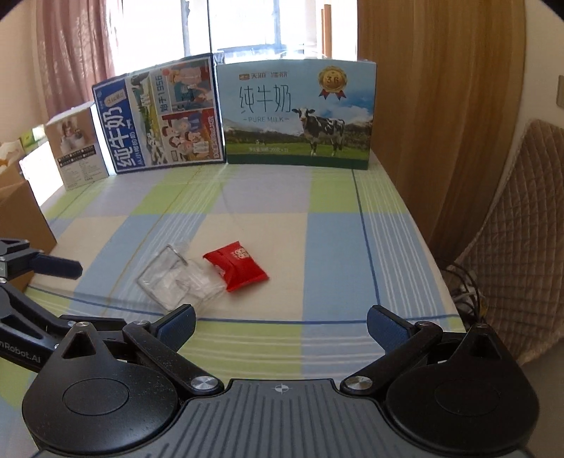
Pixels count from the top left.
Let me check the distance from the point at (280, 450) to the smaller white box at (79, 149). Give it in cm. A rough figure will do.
66
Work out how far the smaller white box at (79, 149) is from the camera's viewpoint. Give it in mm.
442
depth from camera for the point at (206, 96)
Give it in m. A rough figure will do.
0.41
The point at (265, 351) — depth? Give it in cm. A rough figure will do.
21
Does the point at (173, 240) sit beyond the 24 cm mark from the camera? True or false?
true
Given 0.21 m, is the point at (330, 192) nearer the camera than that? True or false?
false
